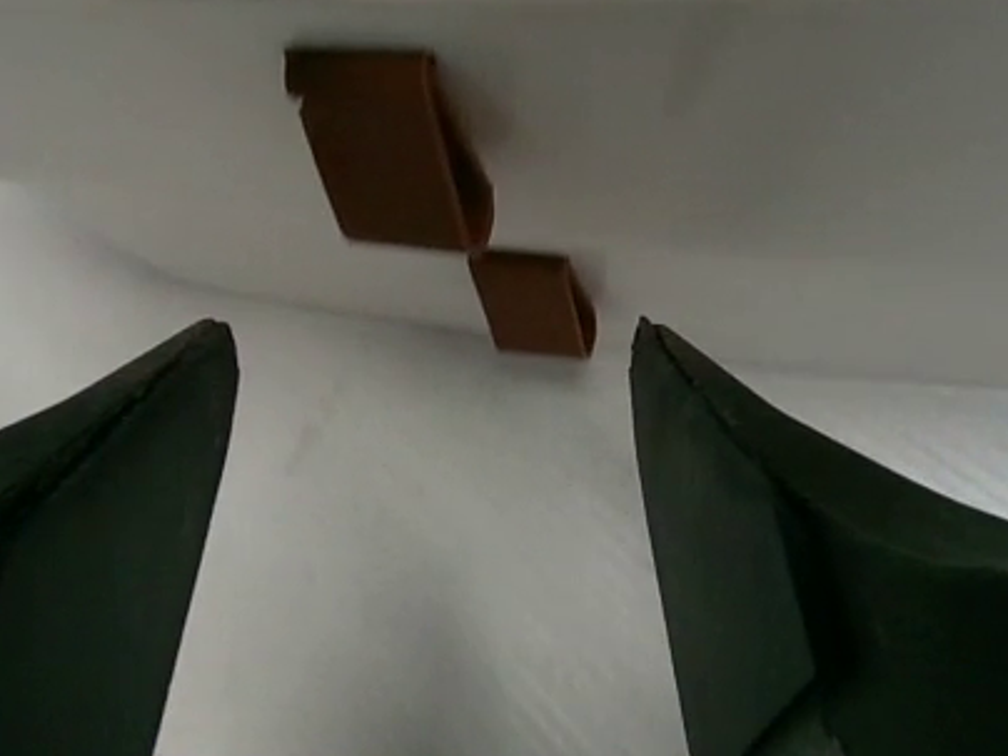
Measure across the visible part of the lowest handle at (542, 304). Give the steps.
Actual span ≈ 2.2 cm
Opposite edges: (482, 304), (592, 304)
Span in the image = 592 - 482 = 110 px
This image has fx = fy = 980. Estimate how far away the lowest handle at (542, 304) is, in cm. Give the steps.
Distance = focal length * actual span / span in the image = 980 * 2.2 / 110 = 19.6 cm
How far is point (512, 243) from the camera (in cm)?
17.8
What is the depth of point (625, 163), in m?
0.137
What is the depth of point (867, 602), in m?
0.064
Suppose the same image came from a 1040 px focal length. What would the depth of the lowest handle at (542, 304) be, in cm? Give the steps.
Distance = focal length * actual span / span in the image = 1040 * 2.2 / 110 = 20.8 cm
